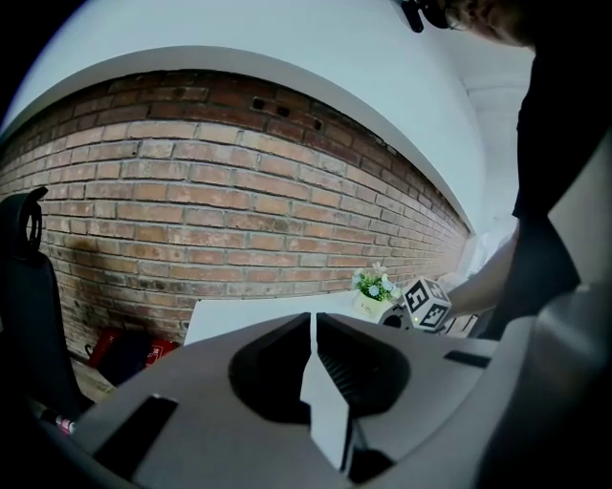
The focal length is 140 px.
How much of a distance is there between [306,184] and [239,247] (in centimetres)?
29.5

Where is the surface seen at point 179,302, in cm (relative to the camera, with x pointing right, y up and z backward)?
(-44.6, -20.4, -38.2)

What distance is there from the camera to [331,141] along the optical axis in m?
0.435

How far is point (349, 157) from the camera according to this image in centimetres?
47.9

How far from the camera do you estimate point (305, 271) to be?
21.64 inches

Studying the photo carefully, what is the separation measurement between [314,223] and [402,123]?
47.8 cm

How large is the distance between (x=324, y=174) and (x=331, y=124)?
7.22 inches

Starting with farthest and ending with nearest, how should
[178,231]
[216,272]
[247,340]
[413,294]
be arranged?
1. [216,272]
2. [178,231]
3. [413,294]
4. [247,340]

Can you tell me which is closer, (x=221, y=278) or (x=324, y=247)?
(x=221, y=278)

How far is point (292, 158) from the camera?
40.6cm

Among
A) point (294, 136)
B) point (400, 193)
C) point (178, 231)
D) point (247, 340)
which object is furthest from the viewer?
point (400, 193)

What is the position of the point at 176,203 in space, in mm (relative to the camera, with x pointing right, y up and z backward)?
(-369, 112, -315)

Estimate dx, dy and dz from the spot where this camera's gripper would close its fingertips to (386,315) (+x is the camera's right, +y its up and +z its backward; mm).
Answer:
(192, -130, -207)

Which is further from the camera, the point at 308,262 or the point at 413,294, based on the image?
the point at 308,262

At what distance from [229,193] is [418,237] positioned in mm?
1094

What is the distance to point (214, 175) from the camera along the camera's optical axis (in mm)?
337

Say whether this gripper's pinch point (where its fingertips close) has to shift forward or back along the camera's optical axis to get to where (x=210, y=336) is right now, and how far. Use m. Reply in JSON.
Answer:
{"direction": "forward", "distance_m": 0.187}

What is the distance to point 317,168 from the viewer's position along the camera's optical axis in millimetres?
449

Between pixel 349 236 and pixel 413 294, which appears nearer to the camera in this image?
pixel 413 294

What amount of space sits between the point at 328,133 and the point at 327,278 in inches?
22.09

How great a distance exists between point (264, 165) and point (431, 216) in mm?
1147

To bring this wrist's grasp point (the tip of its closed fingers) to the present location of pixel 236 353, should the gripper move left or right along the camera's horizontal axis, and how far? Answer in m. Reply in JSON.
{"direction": "left", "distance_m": 0.040}

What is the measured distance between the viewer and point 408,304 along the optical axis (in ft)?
0.821

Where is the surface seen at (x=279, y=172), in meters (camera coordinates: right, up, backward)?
(-0.085, 0.216, -0.406)

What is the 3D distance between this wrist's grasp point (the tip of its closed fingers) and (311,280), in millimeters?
474

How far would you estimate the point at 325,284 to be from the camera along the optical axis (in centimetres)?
61.2

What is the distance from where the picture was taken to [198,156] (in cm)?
30.2
